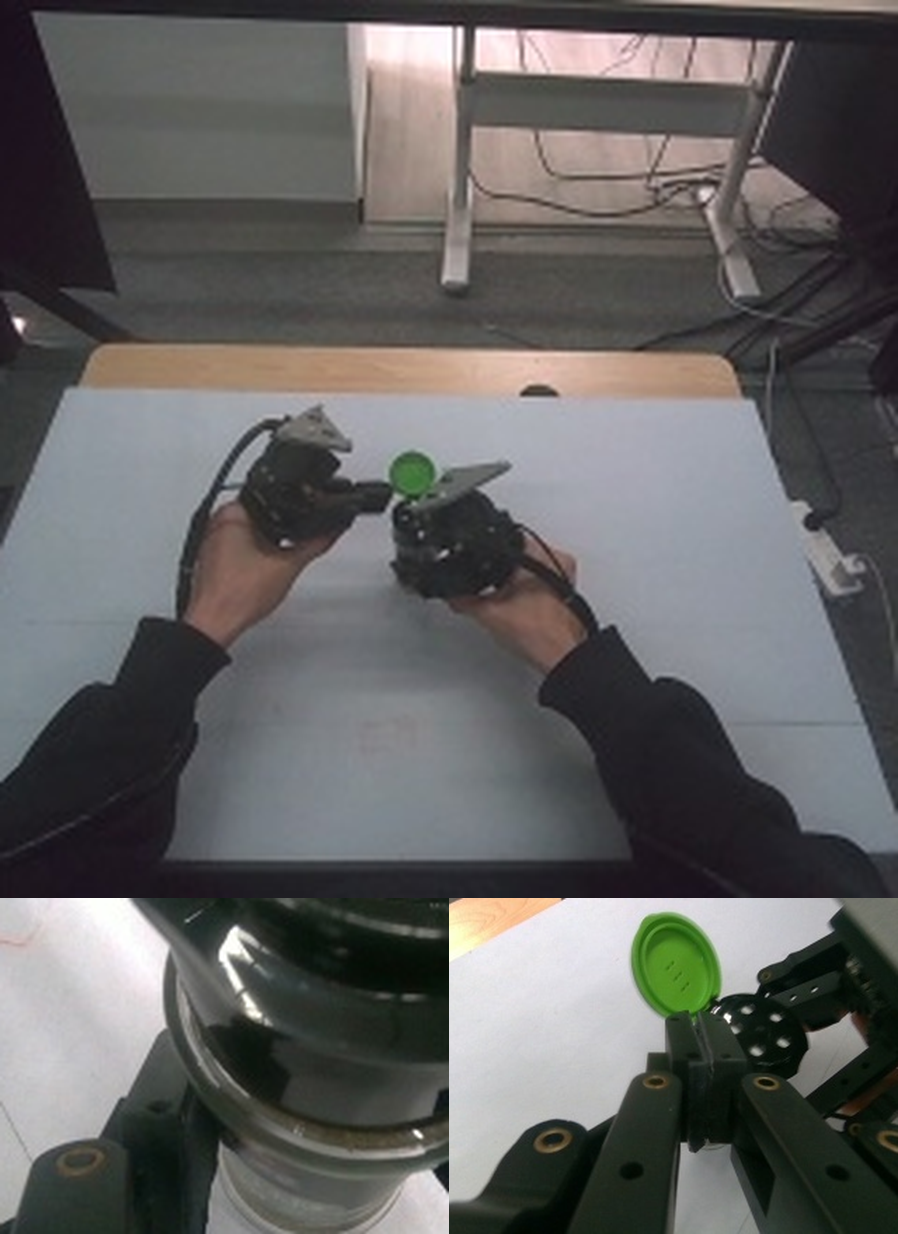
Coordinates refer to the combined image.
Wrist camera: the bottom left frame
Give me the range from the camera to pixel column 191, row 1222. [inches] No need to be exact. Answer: I'd estimate 3 inches.
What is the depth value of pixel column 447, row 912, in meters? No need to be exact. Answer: Roughly 0.04 meters.
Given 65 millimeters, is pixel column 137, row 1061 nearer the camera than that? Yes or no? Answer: No.
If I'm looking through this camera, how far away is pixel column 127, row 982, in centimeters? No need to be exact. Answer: That's 16 centimeters.
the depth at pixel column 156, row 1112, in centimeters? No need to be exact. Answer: 7 centimeters, roughly.
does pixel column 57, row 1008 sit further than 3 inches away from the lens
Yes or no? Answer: Yes.
